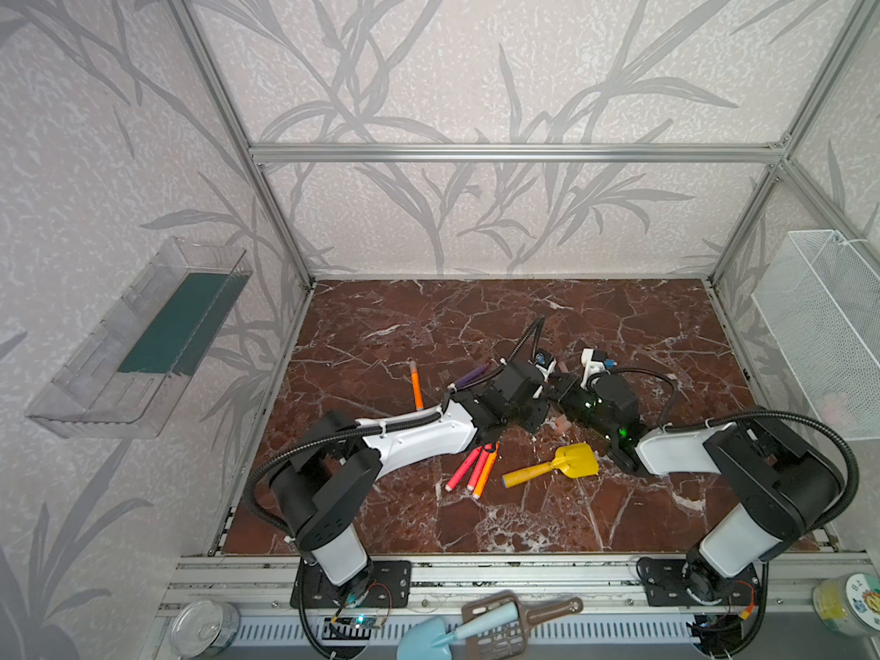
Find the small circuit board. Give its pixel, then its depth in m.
(366, 621), 0.717 m
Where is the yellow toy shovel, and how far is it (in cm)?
(577, 460), 89.0 cm
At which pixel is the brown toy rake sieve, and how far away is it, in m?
(476, 607), 0.729 m
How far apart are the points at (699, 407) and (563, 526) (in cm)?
42.2
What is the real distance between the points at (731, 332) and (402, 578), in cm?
98.9
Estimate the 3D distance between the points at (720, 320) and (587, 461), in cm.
58.2
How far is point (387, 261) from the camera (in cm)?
124.1
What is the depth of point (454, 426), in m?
0.59
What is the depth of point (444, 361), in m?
1.06
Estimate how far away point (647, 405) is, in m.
0.98
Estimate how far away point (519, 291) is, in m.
1.21
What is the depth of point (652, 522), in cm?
82.5
